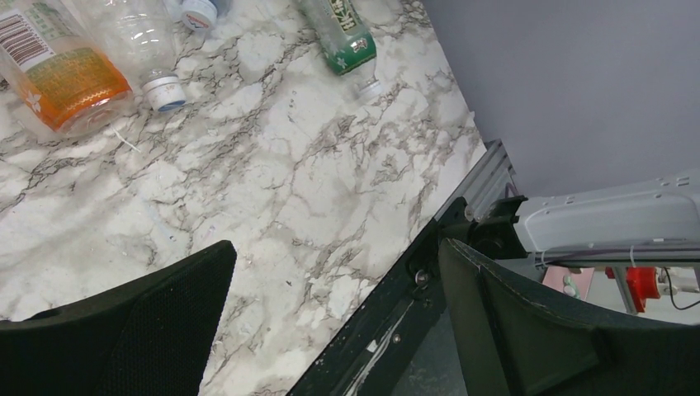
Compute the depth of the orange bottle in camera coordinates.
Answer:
~24.3 cm
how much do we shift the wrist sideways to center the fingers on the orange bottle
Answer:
left by 19.4 cm
